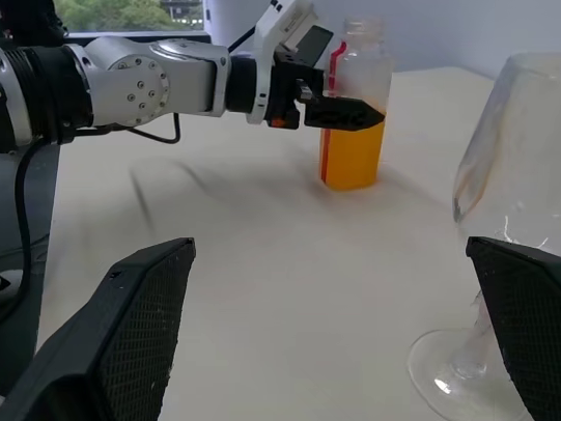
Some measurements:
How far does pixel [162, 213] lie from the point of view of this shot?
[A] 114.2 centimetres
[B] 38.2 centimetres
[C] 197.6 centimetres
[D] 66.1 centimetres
B

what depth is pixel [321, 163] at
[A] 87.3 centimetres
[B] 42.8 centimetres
B

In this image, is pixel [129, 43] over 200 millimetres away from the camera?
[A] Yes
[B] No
A

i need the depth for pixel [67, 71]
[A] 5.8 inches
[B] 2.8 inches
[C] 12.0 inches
C

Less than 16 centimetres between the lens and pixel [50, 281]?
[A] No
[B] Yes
A

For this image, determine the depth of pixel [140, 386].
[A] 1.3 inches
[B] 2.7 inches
B

